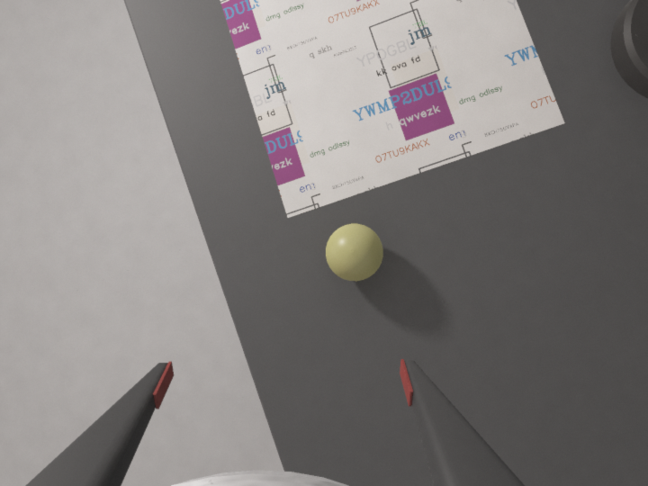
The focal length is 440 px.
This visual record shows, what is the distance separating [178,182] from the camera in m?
1.205

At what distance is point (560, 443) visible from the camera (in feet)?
0.976

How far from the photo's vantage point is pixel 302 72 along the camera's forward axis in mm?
341

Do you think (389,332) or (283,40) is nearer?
(389,332)

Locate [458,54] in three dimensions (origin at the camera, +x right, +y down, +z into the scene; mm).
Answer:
(100, -139, 326)

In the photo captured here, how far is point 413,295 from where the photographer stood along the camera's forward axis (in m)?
0.318

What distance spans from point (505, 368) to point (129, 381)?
1129mm

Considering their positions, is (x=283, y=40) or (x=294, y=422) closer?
(x=294, y=422)

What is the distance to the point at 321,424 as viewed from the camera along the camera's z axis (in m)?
0.320

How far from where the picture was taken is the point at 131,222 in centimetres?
121.6

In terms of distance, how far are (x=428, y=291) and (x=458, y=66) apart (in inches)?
6.58

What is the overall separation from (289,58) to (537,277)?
0.809 ft

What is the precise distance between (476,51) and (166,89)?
0.797ft

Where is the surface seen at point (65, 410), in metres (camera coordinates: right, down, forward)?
(-0.707, 0.459, 1.203)

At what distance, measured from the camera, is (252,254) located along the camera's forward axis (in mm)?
337

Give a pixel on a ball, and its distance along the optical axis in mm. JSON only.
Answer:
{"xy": [354, 252], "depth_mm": 286}

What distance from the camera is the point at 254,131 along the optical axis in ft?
1.127

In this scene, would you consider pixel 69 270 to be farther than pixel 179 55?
Yes
